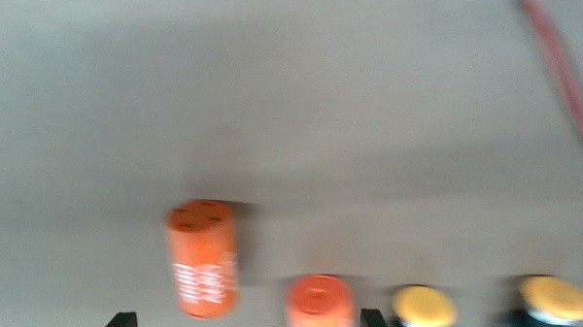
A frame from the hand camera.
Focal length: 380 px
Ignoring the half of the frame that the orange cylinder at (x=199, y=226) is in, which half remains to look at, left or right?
right
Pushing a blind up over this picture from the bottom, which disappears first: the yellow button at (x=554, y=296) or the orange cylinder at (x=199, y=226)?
the yellow button
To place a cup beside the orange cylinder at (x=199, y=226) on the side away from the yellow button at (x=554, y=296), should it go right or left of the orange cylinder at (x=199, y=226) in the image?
left
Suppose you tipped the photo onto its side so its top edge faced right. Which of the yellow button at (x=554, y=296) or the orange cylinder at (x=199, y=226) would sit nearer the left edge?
the yellow button
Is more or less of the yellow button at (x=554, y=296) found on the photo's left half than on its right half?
less
